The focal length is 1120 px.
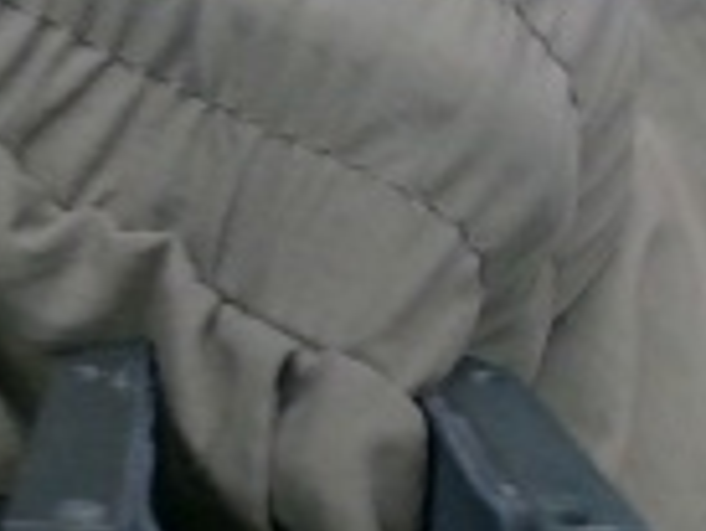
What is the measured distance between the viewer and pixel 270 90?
0.098 meters

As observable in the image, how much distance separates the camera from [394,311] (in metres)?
0.097

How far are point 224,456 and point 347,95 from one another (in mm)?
32

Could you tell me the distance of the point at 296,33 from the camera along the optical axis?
0.097 meters

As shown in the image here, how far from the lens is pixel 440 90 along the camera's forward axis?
0.098 m

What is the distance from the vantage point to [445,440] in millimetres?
90

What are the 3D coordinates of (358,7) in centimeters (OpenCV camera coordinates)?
(0.0, -2.2, 9.8)

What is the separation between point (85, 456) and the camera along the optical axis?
0.261 feet

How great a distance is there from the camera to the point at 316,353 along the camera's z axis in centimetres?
9.5

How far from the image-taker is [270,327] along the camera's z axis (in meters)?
0.097

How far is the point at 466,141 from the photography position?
0.322ft

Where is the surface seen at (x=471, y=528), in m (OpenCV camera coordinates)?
(0.008, 0.019, 0.083)

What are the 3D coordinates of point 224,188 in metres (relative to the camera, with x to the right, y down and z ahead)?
(-0.011, -0.007, 0.098)

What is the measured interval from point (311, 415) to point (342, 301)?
1.1 cm

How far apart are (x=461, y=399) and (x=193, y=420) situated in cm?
2.3

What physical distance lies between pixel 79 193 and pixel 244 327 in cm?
2.0

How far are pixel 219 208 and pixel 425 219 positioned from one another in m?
0.018
